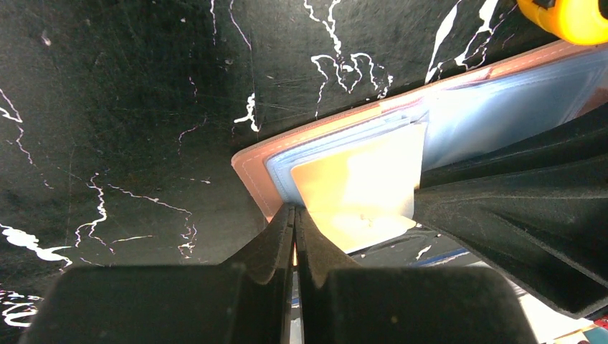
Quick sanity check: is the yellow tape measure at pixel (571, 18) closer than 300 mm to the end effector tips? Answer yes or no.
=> yes
